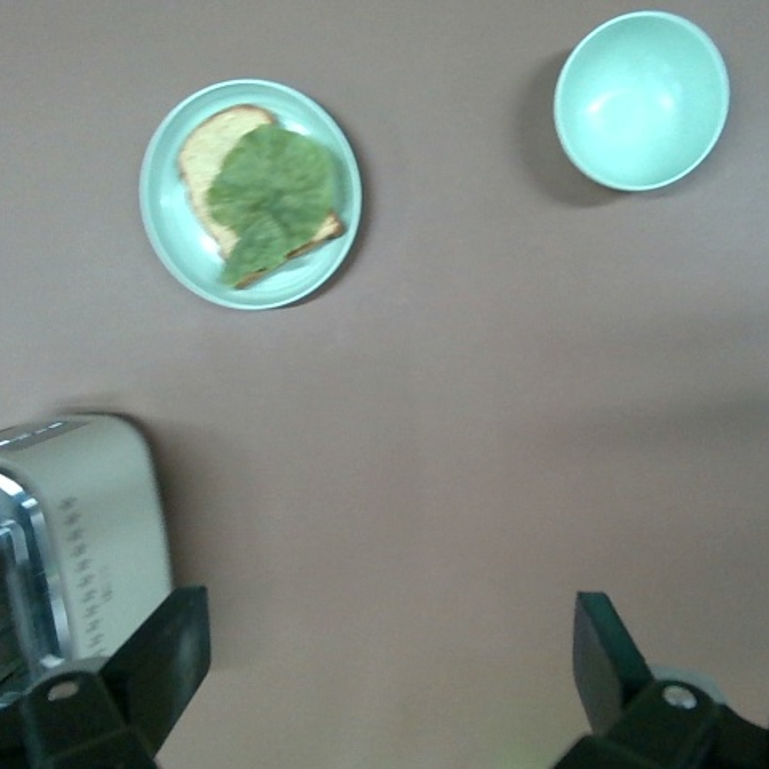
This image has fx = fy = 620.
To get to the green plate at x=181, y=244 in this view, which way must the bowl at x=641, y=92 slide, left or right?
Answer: left
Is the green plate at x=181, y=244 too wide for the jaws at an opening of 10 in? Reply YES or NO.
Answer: NO
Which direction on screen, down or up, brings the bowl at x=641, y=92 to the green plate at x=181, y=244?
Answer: down
